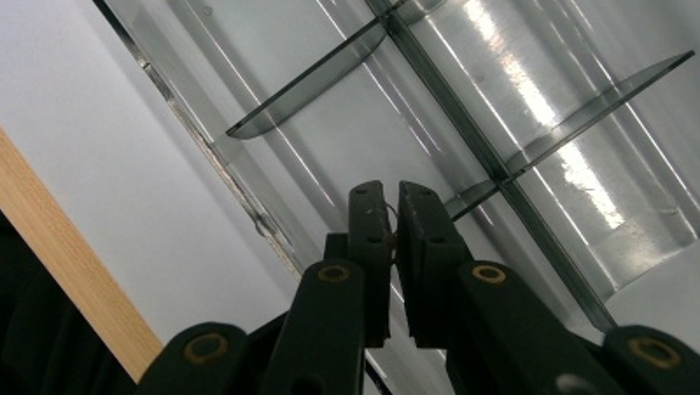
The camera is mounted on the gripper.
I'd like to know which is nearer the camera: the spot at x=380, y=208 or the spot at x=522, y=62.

The spot at x=380, y=208

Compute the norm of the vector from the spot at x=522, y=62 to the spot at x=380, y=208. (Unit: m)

0.079 m

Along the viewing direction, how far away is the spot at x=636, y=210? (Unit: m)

0.130 m

